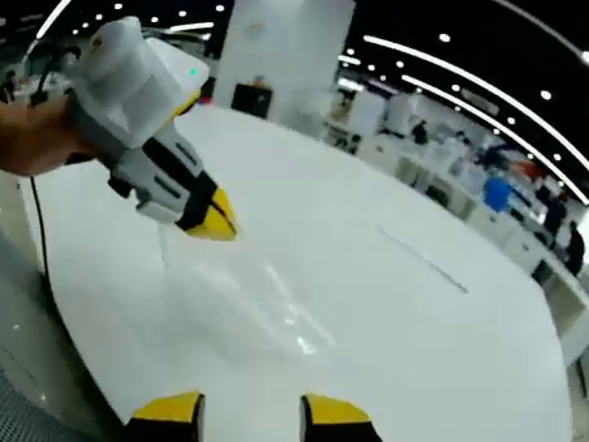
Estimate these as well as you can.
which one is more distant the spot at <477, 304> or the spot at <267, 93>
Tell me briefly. The spot at <267, 93>, it's more distant.
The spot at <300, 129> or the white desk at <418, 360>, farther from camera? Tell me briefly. The spot at <300, 129> is more distant.
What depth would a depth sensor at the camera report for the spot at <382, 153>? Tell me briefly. Approximately 7.9 ft.
